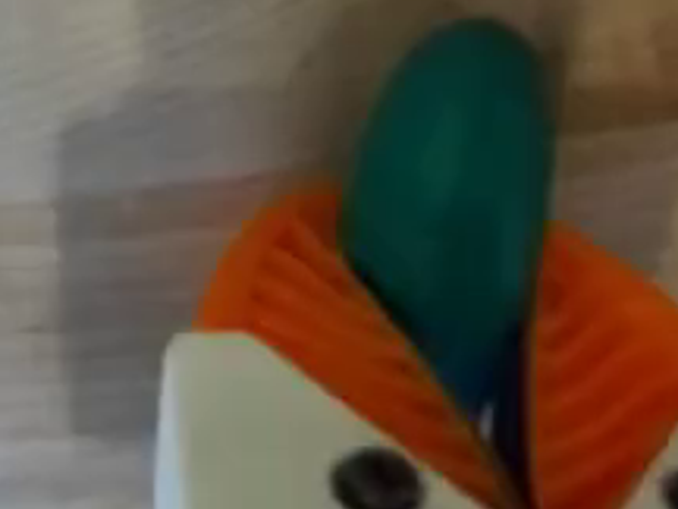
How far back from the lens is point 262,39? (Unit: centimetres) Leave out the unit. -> 15.7
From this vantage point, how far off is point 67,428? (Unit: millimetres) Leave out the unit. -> 185
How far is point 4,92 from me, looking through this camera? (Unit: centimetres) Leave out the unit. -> 15.3
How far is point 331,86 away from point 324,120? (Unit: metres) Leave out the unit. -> 0.005
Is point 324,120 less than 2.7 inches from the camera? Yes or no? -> No.
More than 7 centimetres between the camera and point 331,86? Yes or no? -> Yes.
